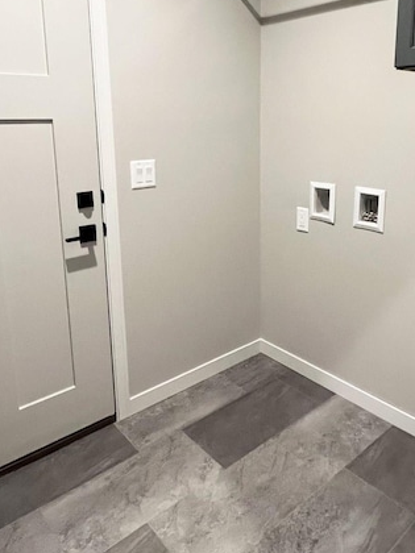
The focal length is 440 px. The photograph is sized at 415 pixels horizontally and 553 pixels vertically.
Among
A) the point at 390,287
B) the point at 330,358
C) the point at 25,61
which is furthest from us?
the point at 330,358

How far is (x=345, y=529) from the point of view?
5.61ft

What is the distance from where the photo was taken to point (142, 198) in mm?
2062

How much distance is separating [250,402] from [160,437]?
50 centimetres

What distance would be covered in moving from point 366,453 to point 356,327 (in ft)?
1.82

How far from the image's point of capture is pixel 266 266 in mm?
2662

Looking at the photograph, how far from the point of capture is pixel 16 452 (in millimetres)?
2063

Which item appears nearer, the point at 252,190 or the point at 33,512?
the point at 33,512

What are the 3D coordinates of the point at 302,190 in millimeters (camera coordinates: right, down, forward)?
(512, -478, 2277)

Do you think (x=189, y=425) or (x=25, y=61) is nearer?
(x=25, y=61)

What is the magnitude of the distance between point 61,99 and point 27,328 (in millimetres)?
946

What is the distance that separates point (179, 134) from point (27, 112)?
71cm

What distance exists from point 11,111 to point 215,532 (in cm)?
170

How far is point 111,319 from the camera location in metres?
2.14

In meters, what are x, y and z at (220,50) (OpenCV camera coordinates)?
(0.07, -1.17, 2.10)

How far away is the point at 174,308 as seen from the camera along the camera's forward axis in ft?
7.75

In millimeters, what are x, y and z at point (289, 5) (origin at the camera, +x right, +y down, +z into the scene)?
(420, -1398, 2038)

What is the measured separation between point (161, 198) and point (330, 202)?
842 mm

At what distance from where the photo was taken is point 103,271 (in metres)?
2.05

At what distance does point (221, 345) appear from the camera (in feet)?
8.73

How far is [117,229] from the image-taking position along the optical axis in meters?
2.02

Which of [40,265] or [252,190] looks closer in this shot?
[40,265]

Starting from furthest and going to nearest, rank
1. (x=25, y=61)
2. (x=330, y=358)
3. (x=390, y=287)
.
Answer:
(x=330, y=358) → (x=390, y=287) → (x=25, y=61)
